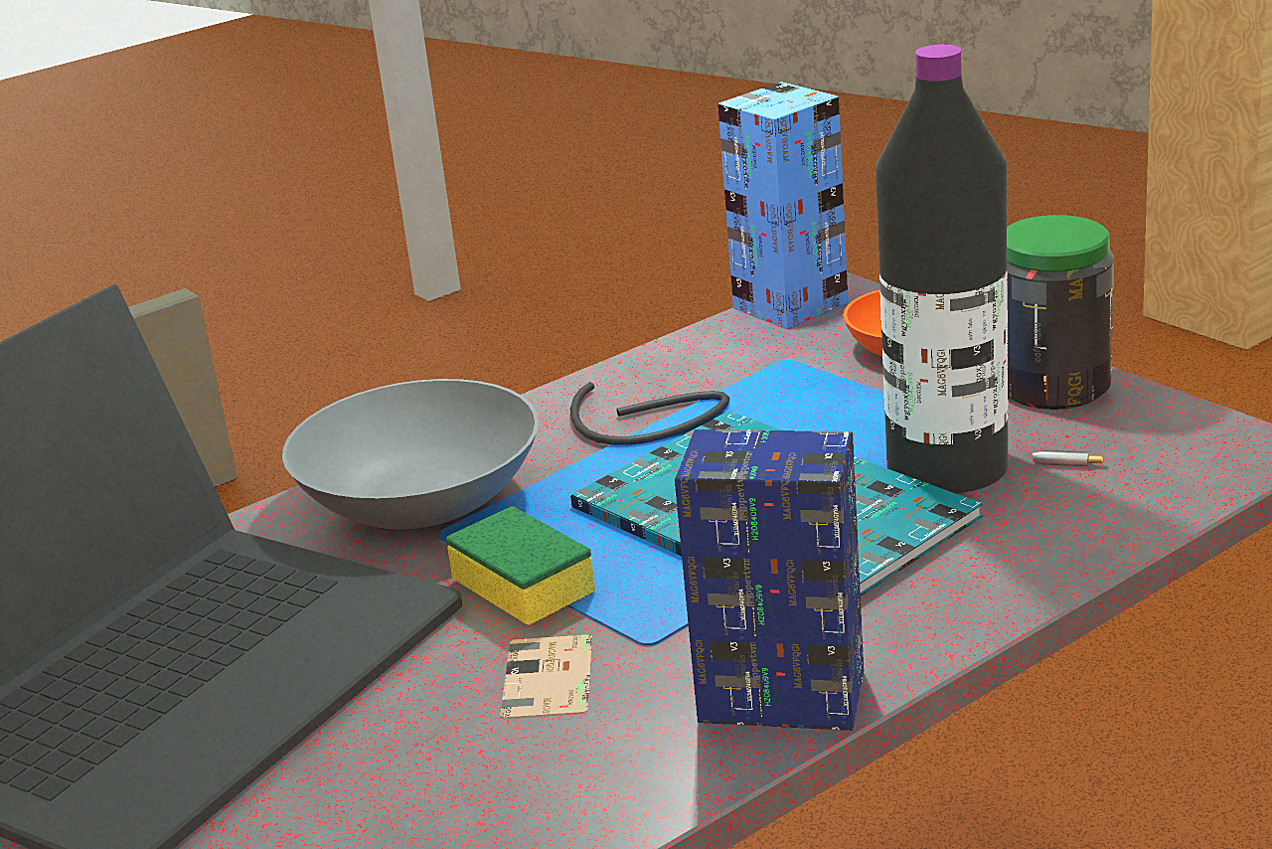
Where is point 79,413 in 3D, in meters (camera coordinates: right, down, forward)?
(-0.381, -0.008, 1.307)

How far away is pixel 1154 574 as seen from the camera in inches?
49.94

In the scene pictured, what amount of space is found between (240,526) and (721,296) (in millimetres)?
2305

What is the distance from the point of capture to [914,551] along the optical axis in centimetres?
128.7

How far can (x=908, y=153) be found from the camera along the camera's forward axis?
1.269m

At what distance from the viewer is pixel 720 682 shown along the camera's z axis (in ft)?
3.709

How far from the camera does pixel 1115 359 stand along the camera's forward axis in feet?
10.691

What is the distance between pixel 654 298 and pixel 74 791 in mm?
2622

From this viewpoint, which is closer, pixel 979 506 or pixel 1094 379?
pixel 979 506

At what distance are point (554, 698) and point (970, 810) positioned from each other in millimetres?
1172

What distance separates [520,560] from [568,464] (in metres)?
0.204

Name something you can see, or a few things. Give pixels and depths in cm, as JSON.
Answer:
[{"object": "laptop", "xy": [154, 605], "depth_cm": 130.5}, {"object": "bowl", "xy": [412, 450], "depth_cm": 147.7}]

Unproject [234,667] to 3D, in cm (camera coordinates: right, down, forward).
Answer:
(-25.9, 15.6, 122.9)

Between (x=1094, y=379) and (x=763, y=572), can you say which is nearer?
(x=763, y=572)

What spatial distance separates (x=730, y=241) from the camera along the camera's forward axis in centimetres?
166.7

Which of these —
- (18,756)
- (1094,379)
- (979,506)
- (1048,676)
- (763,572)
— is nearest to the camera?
(763,572)

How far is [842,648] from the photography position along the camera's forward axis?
1101 mm

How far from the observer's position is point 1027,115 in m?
4.434
